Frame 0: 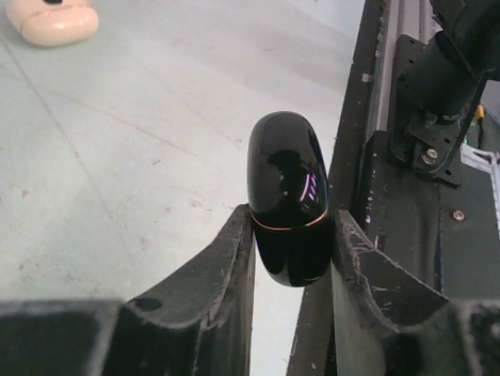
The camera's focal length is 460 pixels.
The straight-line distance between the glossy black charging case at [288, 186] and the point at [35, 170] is 7.9 in.
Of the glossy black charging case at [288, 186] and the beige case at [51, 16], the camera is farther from the beige case.
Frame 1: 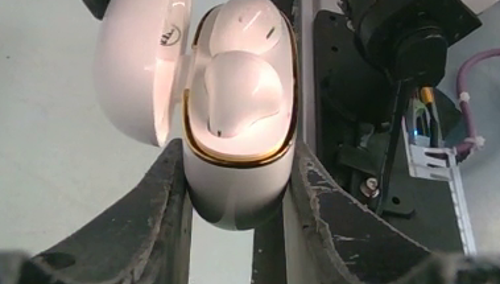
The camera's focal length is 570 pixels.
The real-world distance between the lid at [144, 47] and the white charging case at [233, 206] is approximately 1.4 in.
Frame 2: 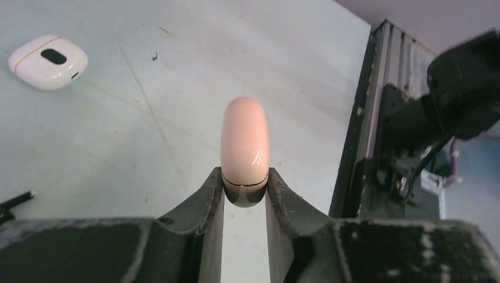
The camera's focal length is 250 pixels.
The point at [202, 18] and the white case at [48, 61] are 7.6 in apart.
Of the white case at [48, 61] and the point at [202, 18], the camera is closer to the white case at [48, 61].
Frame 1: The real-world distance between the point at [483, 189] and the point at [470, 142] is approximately 1.5 in.
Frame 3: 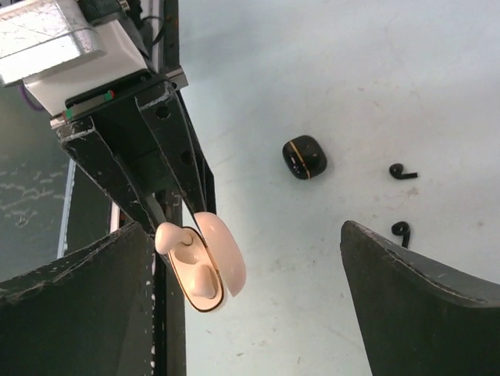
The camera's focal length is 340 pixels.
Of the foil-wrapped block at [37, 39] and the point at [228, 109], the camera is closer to the foil-wrapped block at [37, 39].
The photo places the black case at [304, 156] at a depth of 15.3 in.
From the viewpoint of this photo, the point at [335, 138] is 16.5 in away.
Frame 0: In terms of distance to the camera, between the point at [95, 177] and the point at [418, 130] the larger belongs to the point at [418, 130].
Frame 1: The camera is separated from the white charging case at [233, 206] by 4.4 in.
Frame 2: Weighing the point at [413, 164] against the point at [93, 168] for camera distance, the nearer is the point at [93, 168].
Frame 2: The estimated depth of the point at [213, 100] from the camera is 11.3 in.
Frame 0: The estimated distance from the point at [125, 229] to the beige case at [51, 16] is 6.3 in.
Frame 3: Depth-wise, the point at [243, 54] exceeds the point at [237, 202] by 3.9 in.
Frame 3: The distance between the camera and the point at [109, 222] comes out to 16.5 in.
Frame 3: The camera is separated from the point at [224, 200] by 16.1 in.
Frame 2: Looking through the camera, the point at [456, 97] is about 10.2 in away.
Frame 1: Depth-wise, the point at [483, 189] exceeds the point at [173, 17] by 13.3 in.
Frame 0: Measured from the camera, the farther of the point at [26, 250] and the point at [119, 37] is the point at [119, 37].
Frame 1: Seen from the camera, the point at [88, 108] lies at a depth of 15.6 in.
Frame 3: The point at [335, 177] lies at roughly 15.7 in from the camera.
